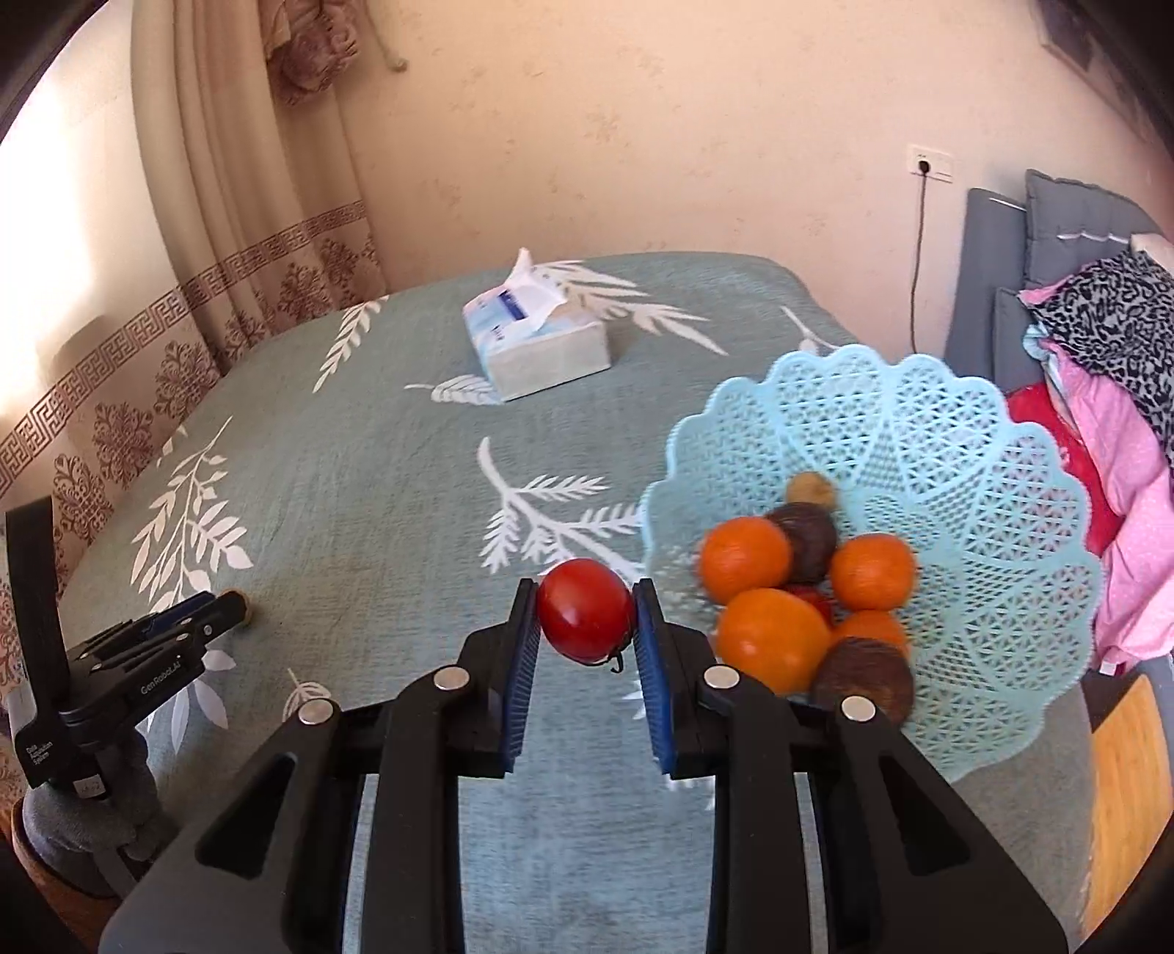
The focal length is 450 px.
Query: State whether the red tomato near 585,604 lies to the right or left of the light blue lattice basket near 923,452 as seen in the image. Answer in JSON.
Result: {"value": "left"}
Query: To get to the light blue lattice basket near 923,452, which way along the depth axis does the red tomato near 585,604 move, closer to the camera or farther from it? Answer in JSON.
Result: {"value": "farther"}
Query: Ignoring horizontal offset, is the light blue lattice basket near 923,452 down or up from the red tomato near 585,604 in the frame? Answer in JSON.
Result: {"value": "up"}
